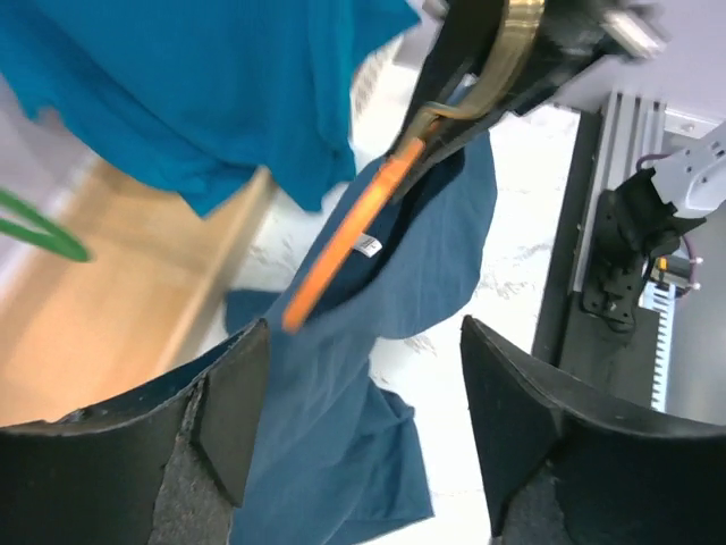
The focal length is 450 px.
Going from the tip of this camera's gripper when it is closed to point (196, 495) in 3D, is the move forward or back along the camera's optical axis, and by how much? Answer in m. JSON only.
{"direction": "back", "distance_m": 0.062}

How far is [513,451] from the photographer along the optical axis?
9.6 centimetres

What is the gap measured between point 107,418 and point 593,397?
0.285 feet

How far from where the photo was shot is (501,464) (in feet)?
0.339

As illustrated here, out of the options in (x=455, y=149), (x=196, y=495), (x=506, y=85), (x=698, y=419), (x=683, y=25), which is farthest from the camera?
(x=683, y=25)

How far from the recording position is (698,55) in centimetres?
64.9

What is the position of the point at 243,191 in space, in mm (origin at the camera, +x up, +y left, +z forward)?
(121, 184, 648)

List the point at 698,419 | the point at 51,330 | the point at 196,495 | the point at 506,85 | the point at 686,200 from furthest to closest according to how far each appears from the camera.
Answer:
the point at 51,330 > the point at 698,419 > the point at 686,200 > the point at 506,85 > the point at 196,495

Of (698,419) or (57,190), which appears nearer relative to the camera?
(698,419)

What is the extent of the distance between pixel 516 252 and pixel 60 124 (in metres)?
0.667

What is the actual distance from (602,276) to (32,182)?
31.08 inches

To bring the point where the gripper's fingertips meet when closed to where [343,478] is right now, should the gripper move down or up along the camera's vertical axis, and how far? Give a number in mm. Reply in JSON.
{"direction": "down", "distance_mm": 182}

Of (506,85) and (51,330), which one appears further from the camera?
(51,330)

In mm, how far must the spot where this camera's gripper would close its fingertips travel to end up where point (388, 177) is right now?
65

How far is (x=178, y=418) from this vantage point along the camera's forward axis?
0.079 m

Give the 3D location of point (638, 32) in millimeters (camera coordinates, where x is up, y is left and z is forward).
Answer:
(83, -92, 150)

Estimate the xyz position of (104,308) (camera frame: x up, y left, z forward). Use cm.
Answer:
(-4.4, 34.4, 57.3)

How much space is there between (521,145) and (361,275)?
542mm

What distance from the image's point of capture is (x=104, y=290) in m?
0.582

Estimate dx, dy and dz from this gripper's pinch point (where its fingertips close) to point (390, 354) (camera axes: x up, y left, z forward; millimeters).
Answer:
(-82, -28, 405)

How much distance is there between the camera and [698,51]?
64.6 cm

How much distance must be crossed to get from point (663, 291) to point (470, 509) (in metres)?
0.382

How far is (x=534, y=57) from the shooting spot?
0.158 m

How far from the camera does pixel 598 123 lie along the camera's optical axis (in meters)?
0.715

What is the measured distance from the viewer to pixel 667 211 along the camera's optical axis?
463mm

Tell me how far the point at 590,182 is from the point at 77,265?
2.437ft

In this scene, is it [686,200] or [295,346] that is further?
[686,200]
